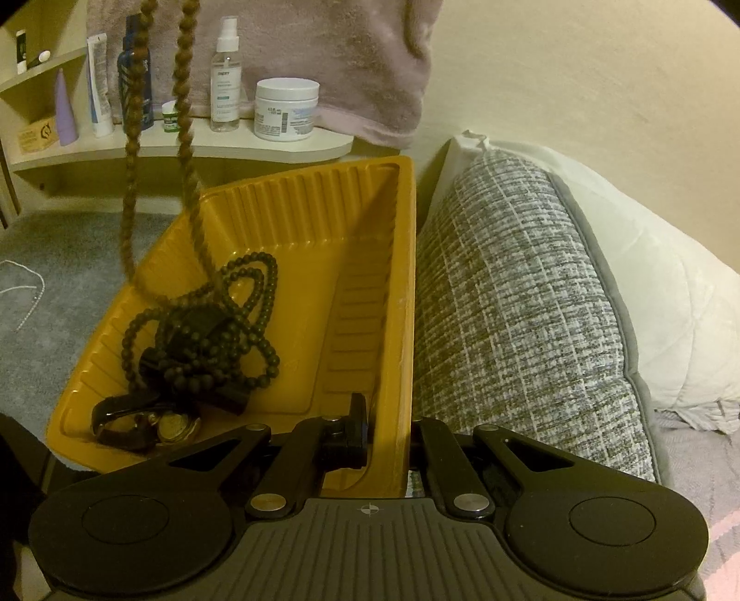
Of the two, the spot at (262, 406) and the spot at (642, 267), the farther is the spot at (642, 267).
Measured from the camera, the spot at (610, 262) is 284mm away.
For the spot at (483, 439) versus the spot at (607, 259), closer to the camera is the spot at (483, 439).
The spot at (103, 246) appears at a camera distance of 294mm.
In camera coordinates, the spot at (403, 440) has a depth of 96mm.
